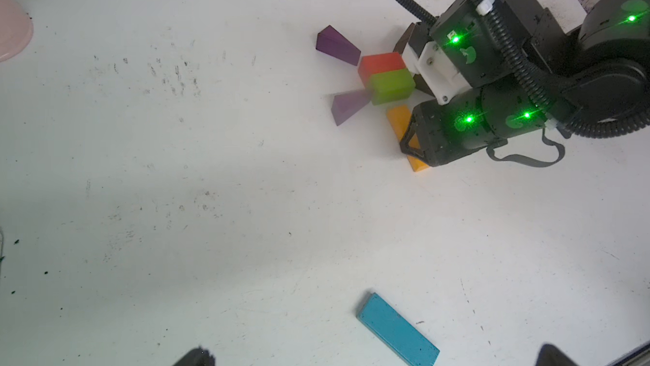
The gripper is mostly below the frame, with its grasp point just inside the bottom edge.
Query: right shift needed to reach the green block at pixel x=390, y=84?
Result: yes
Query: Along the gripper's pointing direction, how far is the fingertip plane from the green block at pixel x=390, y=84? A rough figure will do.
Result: Approx. 39 centimeters.
